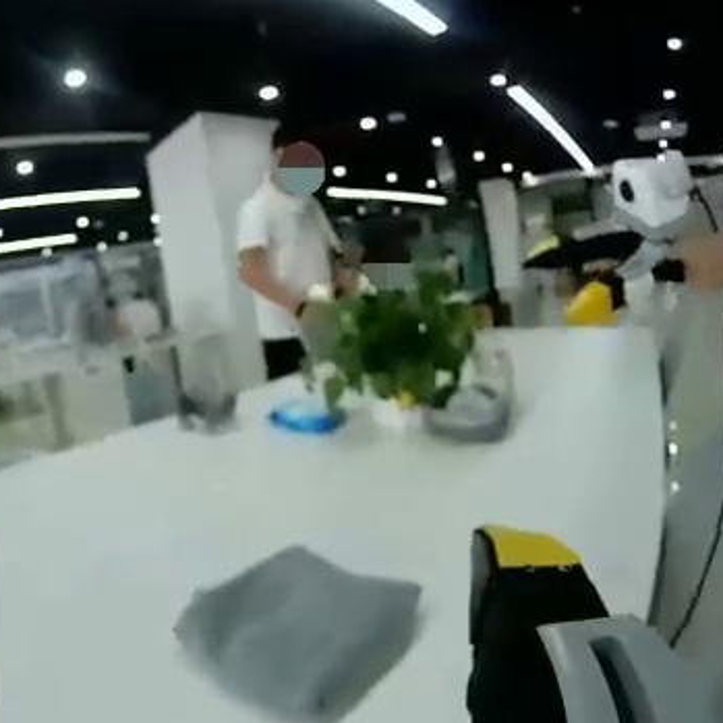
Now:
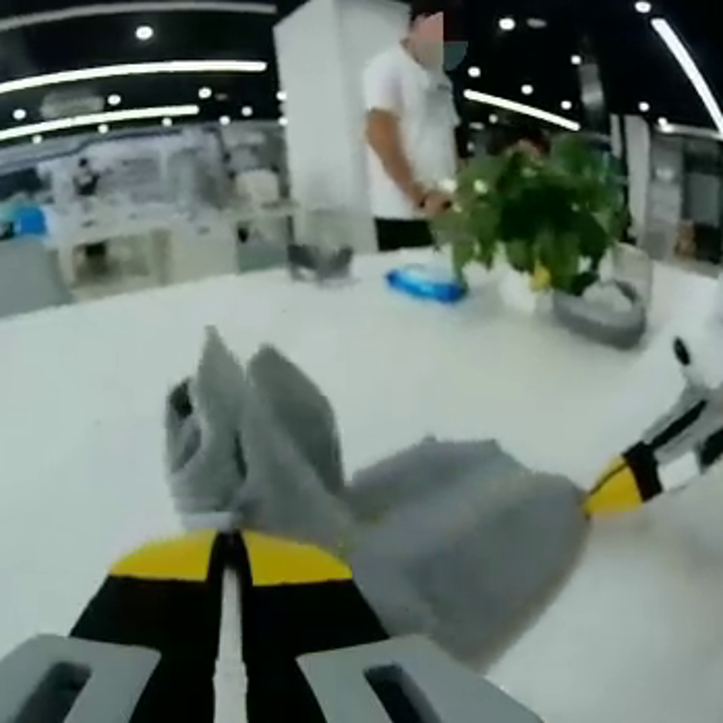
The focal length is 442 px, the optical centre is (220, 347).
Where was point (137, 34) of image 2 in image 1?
[18, 169]
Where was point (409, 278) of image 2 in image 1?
[289, 415]
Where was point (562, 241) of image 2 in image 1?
[420, 368]
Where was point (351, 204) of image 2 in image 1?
[229, 327]
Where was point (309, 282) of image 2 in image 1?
[200, 431]
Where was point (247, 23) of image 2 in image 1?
[122, 153]
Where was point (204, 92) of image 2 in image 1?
[81, 221]
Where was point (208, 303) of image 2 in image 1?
[112, 463]
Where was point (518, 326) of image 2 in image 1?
[392, 443]
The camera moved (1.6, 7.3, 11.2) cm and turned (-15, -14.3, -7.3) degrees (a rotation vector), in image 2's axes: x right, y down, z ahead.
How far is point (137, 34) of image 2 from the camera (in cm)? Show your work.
In image 1: (18, 169)
Lens distortion: too large to triangulate
Depth by eye: about 348.6 cm
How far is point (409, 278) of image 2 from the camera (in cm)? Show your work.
In image 1: (289, 415)
Lens distortion: too large to triangulate
Depth by eye: about 81.0 cm
